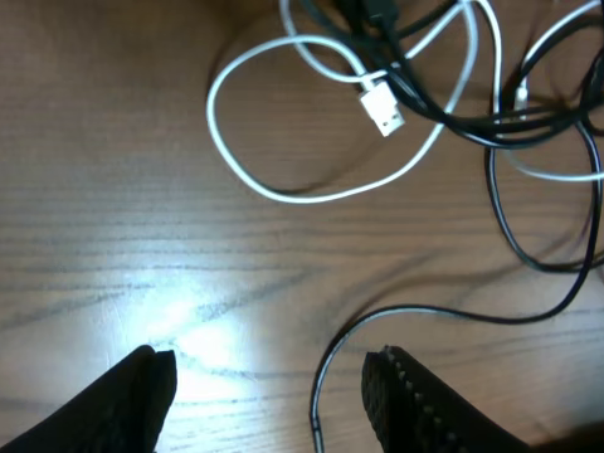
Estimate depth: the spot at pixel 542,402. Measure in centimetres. 35.5 centimetres
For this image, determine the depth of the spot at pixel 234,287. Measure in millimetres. 234 millimetres
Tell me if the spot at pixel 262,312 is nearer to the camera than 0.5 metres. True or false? true
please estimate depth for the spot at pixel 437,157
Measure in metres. 0.257 metres
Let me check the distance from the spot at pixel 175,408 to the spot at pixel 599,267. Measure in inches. 13.0 inches
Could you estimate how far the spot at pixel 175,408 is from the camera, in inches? 9.5 inches
